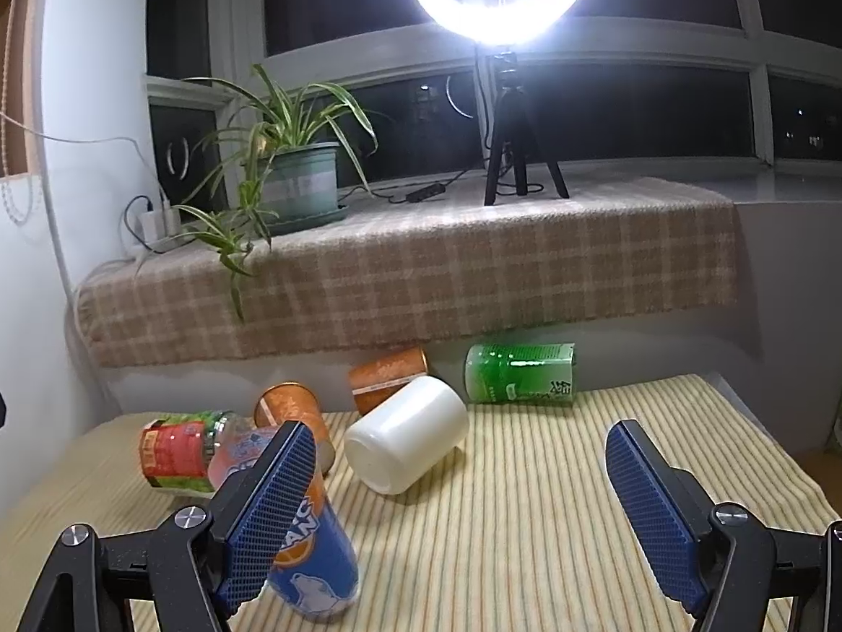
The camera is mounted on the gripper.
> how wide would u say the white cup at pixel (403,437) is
66 millimetres.
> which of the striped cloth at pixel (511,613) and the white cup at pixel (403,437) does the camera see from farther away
The white cup.
